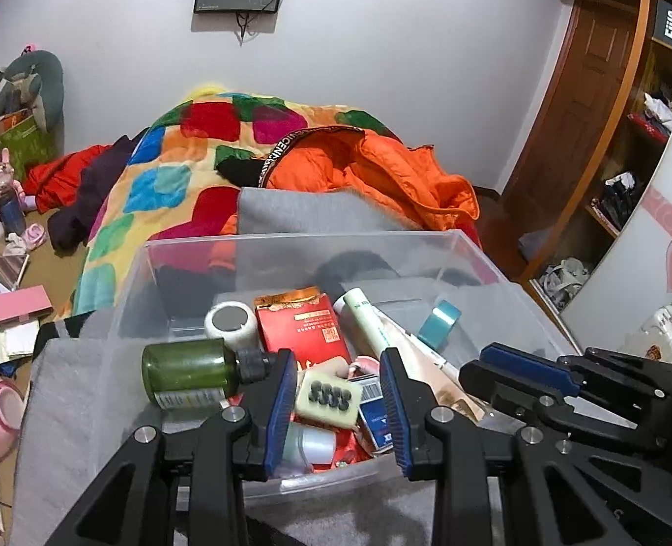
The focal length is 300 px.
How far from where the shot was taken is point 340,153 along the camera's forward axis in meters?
0.476

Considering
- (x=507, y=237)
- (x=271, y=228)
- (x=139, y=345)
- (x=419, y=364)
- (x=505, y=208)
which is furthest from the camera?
(x=505, y=208)

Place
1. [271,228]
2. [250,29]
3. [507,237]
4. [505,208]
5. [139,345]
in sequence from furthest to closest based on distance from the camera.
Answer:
[505,208], [507,237], [250,29], [271,228], [139,345]

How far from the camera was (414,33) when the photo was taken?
49.04 inches

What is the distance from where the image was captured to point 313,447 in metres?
0.145

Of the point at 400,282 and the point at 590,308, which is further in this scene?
the point at 590,308

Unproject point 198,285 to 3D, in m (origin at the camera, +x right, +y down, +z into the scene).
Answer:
(-0.101, 0.009, 0.205)

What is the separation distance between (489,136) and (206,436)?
239.7 cm

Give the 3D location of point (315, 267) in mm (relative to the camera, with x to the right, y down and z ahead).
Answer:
(-15, -4, 225)

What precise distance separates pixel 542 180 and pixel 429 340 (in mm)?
2204

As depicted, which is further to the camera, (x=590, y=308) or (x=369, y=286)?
(x=590, y=308)

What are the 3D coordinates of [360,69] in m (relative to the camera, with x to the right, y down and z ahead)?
(0.126, -1.113, 1.377)

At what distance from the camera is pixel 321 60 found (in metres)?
1.300

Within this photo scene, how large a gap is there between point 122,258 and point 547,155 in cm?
238.6

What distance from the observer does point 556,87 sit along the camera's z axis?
1.409m

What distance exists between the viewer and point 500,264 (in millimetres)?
1556

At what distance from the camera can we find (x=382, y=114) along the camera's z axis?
1616mm

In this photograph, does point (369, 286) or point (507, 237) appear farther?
point (507, 237)

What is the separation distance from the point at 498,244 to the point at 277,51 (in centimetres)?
170.9

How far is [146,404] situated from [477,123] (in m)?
2.270

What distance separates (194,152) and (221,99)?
0.739 feet

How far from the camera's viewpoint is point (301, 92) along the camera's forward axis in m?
1.407

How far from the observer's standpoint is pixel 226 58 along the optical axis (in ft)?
3.786
